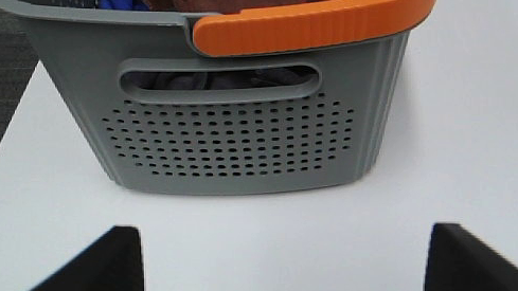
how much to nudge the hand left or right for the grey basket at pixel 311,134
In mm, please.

Best guess: 23 mm right.

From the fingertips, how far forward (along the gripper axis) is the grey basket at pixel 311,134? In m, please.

About 0.233 m, forward only.

